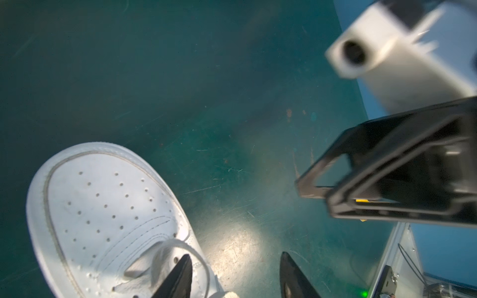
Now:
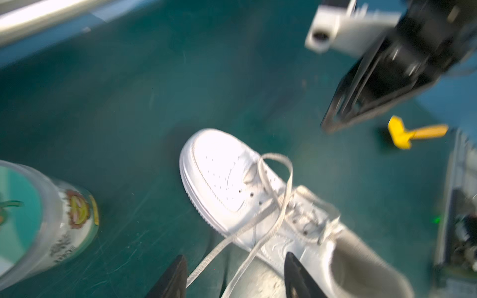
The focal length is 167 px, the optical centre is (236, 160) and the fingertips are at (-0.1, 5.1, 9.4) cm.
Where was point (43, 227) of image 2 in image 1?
out of view
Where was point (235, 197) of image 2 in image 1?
[103, 293]
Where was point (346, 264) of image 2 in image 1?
out of view
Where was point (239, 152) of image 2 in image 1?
[143, 208]
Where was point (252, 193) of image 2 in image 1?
[135, 296]
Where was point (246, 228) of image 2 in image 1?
out of view
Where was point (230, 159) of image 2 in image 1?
[119, 217]
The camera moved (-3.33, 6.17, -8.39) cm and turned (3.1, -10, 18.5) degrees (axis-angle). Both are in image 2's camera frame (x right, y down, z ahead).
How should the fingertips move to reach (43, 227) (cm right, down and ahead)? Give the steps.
In image 1: out of view, so can't triangulate
Depth by eye ≈ 11.6 cm
Right of the camera ≈ -13.5 cm
Down from the camera ≈ 4.3 cm
Offset = (right, down, depth) − fingertips = (-13.5, 4.3, 11.6) − (-0.1, 5.1, 9.4) = (-13.4, -0.8, 2.2) cm
Between the fingers? no
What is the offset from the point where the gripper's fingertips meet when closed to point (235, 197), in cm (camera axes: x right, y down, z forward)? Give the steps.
In image 1: (103, 293)
Lens distortion: small
With the camera's turn undone = (103, 293) rotated by (-3.1, 10, -18.5) degrees = (186, 325)
Shift in y = 325 − 197 = 128 px
Pixels from centre = 325 − 160 = 165 px
Depth = (focal length × move down − pixels from centre × move ahead) / shift = (167 × 6.17 − 165 × (-8.39)) / 128 = (1030.39 − (-1384.35)) / 128 = 2414.74 / 128 = 18.9 cm
Right of the camera ≈ -0.1 cm
Down from the camera ≈ 3.8 cm
Offset = (right, down, depth) − fingertips = (-0.1, 3.8, 18.9) − (-0.1, 5.1, 9.4) = (0.0, -1.3, 9.5) cm
Between the fingers? no
